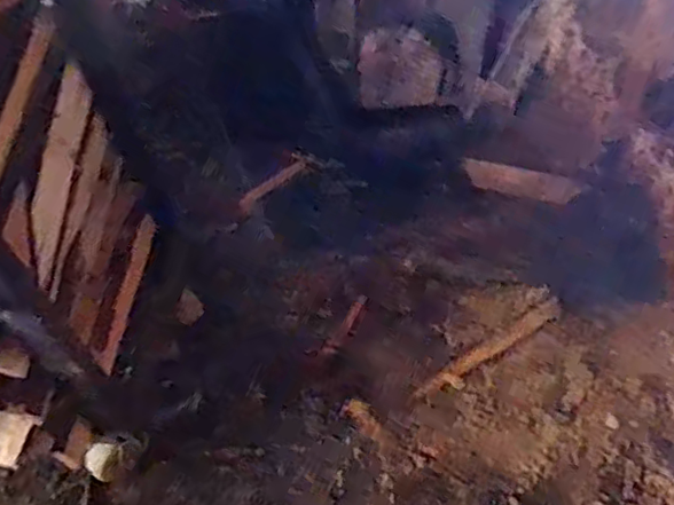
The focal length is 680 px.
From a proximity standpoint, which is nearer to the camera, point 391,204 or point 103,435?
point 103,435

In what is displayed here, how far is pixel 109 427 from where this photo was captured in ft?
4.19

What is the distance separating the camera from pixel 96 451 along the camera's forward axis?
1233 millimetres

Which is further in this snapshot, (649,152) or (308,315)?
(649,152)

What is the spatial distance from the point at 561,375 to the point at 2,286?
102.5 cm

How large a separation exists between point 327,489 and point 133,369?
1.396ft

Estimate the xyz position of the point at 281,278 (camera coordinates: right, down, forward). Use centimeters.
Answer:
(-11.1, 5.5, 142.2)

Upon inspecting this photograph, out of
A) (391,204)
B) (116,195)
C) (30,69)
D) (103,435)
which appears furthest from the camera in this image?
(391,204)

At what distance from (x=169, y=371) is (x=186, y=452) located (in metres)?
0.16

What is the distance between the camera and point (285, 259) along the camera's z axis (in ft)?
5.00

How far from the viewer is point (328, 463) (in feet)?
4.14

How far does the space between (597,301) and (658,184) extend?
35.5 centimetres

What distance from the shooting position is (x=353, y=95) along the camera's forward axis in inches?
57.59

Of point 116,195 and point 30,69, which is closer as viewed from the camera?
point 30,69

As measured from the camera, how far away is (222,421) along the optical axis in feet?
4.28

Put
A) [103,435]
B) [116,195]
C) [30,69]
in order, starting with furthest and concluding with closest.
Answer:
[103,435] > [116,195] > [30,69]

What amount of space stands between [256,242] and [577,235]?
710 millimetres

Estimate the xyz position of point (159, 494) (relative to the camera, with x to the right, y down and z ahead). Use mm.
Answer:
(-309, 429, 1235)

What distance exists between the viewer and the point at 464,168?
1508 millimetres

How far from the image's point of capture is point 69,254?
989mm

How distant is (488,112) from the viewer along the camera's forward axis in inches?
56.99

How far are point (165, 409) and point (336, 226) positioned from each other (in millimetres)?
534

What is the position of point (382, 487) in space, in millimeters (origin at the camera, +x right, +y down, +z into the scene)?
(86, 433, 1239)
